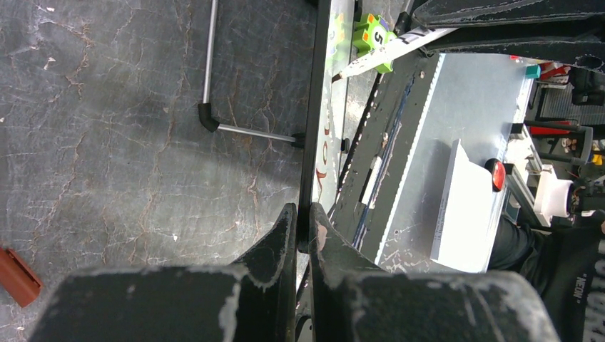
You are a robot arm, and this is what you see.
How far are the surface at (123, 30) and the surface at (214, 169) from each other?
approximately 125 mm
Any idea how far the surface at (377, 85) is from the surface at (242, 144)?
approximately 222 mm
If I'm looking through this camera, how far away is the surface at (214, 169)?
approximately 276 mm
